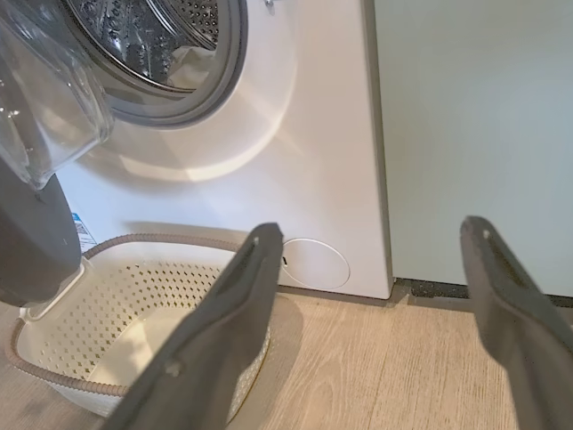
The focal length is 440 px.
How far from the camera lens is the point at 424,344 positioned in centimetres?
61.2

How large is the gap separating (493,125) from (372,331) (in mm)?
369

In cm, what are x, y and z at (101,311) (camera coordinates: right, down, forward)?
(-27.1, 14.1, 71.7)

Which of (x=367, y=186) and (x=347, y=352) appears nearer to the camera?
(x=367, y=186)

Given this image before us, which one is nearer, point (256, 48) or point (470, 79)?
point (470, 79)

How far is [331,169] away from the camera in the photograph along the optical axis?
521 millimetres

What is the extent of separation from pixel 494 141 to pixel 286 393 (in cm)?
42.4

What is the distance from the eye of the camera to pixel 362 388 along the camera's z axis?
587 millimetres

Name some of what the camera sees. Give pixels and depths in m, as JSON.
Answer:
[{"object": "washing machine", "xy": [330, 125], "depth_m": 0.480}, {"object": "basket", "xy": [143, 294], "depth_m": 0.754}]

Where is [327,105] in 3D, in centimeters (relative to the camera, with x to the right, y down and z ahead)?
(4.3, -11.8, 46.3)

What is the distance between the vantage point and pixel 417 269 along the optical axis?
0.582 m

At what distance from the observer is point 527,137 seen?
0.399 meters

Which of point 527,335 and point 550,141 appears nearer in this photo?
point 527,335

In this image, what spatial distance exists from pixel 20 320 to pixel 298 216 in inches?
14.37

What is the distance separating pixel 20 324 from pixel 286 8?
1.649 feet

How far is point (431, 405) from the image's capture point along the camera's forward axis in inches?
21.45

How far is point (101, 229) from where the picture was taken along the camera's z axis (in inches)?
31.85

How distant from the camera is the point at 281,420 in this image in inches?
22.94
